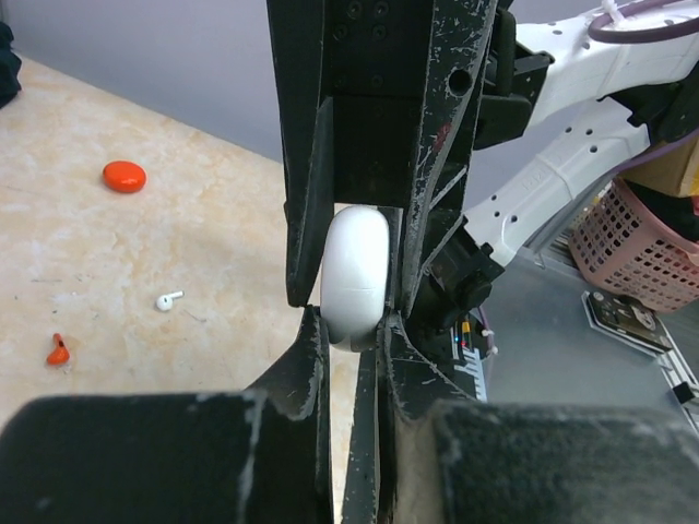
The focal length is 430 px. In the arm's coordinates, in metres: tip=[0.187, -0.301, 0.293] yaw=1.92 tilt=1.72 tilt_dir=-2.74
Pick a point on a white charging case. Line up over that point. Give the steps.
White charging case: at (355, 273)
Going straight down, the gripper lands at: (357, 317)
Offset right in the picture: about -0.010 m
Offset up in the picture: about -0.010 m, ignoring height (the point only appears above the landing spot because of the viewpoint)
Picture right, in the arm's axes = (cos(yaw), sin(yaw)) = (cos(1.92), sin(1.92)) = (-0.342, 0.940)
Picture up, in the arm's axes = (-sin(yaw), cos(yaw)) = (-0.940, -0.342)
Move = offset right * picture right + offset up * picture up = -0.010 * (-0.342, 0.940) + (-0.010) * (-0.940, -0.342) = (0.013, -0.006) m
Target = tip + move = (0.187, -0.301) + (0.013, -0.006) = (0.200, -0.307) m
Length of the move = sqrt(0.013^2 + (-0.006)^2) = 0.014 m
Lined up already (within 0.02 m)? 0.014 < 0.02, so yes
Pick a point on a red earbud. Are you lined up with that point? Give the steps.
Red earbud: at (58, 350)
Going straight down, the gripper lands at: (357, 317)
Offset right in the picture: about -0.184 m
Offset up in the picture: about 0.119 m, ignoring height (the point only appears below the landing spot because of the viewpoint)
Picture right, in the arm's axes = (cos(yaw), sin(yaw)) = (cos(1.92), sin(1.92)) = (-0.342, 0.940)
Picture up, in the arm's axes = (-sin(yaw), cos(yaw)) = (-0.940, -0.342)
Move = offset right * picture right + offset up * picture up = -0.184 * (-0.342, 0.940) + 0.119 * (-0.940, -0.342) = (-0.049, -0.214) m
Target = tip + move = (0.187, -0.301) + (-0.049, -0.214) = (0.138, -0.515) m
Length of the move = sqrt((-0.049)^2 + (-0.214)^2) = 0.220 m
Lined up (within 0.02 m)? 0.220 >= 0.02, so no
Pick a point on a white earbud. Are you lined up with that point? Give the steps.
White earbud: at (167, 300)
Going straight down, the gripper lands at: (357, 317)
Offset right in the picture: about -0.121 m
Offset up in the picture: about 0.204 m
Picture right, in the arm's axes = (cos(yaw), sin(yaw)) = (cos(1.92), sin(1.92)) = (-0.342, 0.940)
Picture up, in the arm's axes = (-sin(yaw), cos(yaw)) = (-0.940, -0.342)
Move = offset right * picture right + offset up * picture up = -0.121 * (-0.342, 0.940) + 0.204 * (-0.940, -0.342) = (-0.150, -0.184) m
Target = tip + move = (0.187, -0.301) + (-0.150, -0.184) = (0.037, -0.485) m
Length of the move = sqrt((-0.150)^2 + (-0.184)^2) = 0.237 m
Lined up (within 0.02 m)? 0.237 >= 0.02, so no
